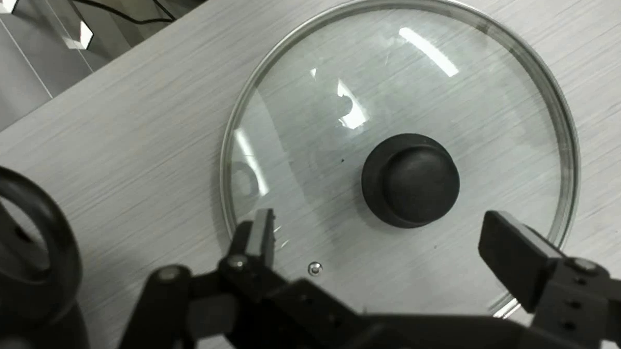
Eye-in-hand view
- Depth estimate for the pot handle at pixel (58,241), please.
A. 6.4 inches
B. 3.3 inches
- A
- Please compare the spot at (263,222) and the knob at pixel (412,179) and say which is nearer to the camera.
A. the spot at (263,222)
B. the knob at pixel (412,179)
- A
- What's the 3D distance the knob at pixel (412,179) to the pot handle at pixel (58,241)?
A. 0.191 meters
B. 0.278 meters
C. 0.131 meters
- A
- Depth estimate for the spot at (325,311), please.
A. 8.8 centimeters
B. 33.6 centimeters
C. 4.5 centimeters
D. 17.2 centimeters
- A
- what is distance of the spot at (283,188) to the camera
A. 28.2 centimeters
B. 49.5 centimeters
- A
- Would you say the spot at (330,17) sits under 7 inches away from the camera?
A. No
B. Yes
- A
